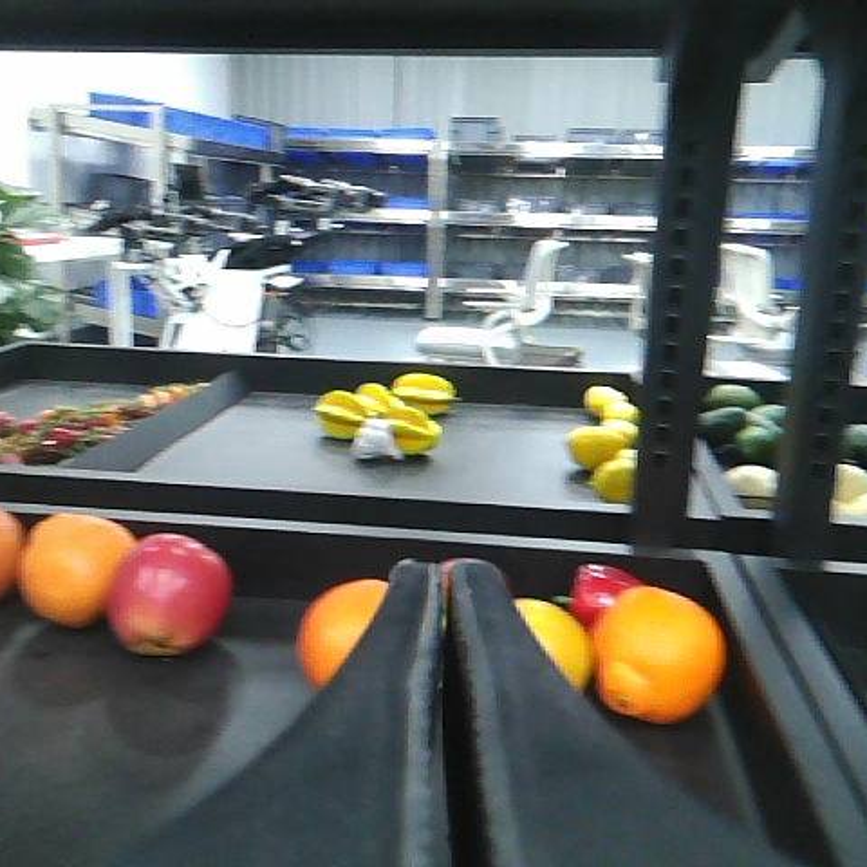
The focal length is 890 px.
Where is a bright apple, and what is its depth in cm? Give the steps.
Pixel: (168, 604)
Opposite edges: (154, 654), (186, 537)
Apparent size = √((186 - 154)² + (654 - 537)²) = 121 px
Actual size ≈ 9.2 cm
Depth = focal length × actual size / apparent size = 890 × 9.2 / 121 = 67.7 cm
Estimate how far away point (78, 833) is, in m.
0.523
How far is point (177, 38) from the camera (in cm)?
111.6
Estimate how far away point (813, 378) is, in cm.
75.4
